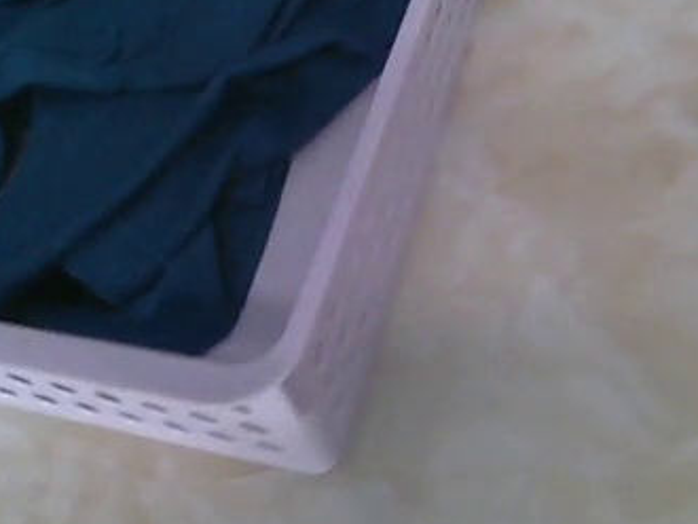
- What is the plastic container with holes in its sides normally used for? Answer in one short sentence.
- It is normally used for storing or carrying things such as clothes.
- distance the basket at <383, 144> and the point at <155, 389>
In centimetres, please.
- 8.6 cm
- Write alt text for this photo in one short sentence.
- Dark blue fabric lies in a pale pinkish-purple plastic basket on a beige marbled surface.
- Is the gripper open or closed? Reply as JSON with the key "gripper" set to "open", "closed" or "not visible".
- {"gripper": "not visible"}
